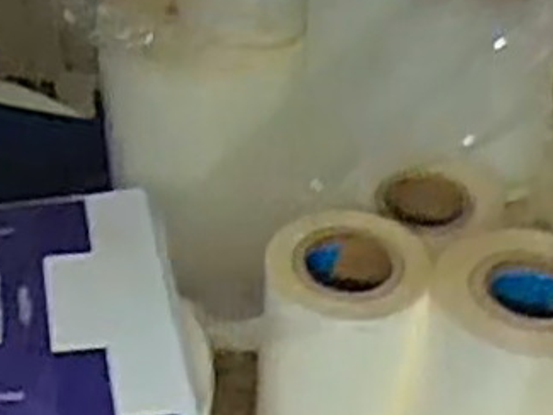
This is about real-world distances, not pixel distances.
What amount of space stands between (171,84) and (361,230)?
0.359 meters

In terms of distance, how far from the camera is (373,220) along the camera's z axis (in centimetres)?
108.3

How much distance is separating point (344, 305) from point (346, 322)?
0.021 m

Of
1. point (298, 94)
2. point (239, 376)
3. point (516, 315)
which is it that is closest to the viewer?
point (516, 315)

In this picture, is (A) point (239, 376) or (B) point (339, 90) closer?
(B) point (339, 90)

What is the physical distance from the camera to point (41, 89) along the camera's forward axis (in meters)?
2.224

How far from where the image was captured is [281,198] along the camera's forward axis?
1.261m

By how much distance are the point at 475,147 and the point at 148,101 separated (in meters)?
0.432

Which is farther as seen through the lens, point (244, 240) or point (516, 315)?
point (244, 240)

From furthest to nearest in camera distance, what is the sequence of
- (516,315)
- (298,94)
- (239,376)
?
(239,376)
(298,94)
(516,315)

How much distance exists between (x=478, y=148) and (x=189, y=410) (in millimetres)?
376

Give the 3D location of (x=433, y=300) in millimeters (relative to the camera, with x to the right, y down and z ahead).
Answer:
(122, 73, 951)

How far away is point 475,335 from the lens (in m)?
0.927

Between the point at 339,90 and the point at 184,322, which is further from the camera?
the point at 339,90

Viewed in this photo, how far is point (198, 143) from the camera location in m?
1.369

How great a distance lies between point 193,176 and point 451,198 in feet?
1.141

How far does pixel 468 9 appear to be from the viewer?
110.1 cm

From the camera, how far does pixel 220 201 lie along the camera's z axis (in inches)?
50.05

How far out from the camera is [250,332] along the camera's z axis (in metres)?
1.045

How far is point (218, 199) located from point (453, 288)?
1.211 ft

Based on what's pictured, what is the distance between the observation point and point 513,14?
1020 mm

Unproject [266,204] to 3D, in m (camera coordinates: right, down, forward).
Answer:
(-0.011, -0.003, 1.269)

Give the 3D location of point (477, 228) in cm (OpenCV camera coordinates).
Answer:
(17.7, 1.9, 108.3)
